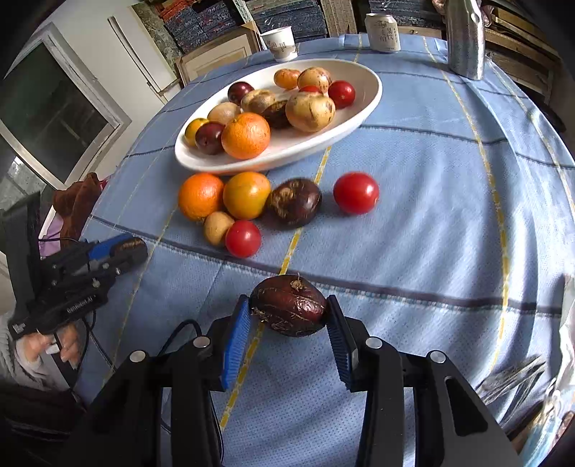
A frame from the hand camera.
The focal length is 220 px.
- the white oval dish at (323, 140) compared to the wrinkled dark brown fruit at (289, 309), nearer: The wrinkled dark brown fruit
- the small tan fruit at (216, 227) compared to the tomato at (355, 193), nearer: The tomato
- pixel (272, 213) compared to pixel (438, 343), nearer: Pixel (438, 343)
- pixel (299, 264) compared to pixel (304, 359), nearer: Pixel (304, 359)
